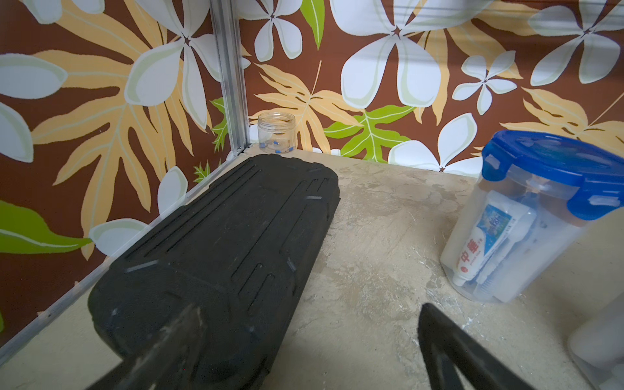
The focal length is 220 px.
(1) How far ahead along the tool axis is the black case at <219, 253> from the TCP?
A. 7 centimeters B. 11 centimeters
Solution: A
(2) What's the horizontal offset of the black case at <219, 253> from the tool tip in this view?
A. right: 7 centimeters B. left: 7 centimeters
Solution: B
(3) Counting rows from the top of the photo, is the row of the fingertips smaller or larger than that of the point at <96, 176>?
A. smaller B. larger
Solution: B
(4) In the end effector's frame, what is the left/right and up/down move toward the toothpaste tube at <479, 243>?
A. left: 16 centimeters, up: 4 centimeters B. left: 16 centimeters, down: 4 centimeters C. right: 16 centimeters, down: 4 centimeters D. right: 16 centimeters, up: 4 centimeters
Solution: C
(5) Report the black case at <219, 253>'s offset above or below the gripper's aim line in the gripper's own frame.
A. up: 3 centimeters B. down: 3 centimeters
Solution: B
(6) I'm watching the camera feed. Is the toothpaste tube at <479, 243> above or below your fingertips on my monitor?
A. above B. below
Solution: A
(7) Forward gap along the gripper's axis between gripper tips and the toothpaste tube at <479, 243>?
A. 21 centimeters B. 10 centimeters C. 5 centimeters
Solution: B
